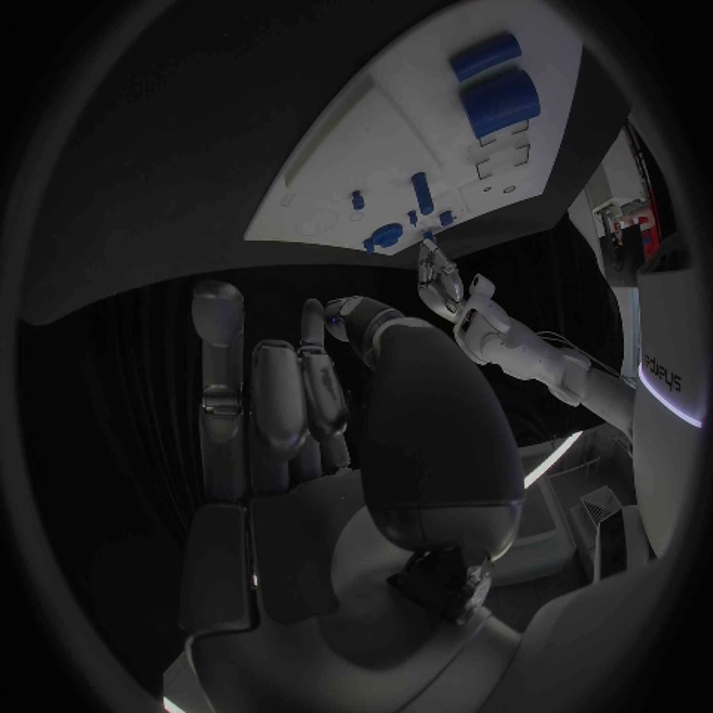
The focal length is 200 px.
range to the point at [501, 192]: 23 cm
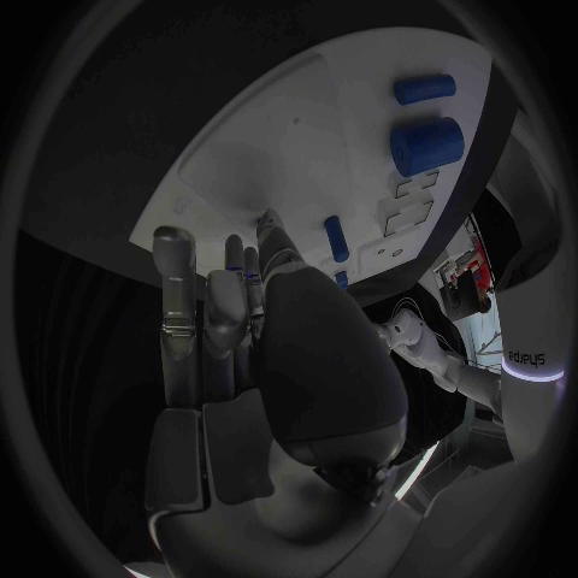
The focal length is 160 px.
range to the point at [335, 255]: 15 cm
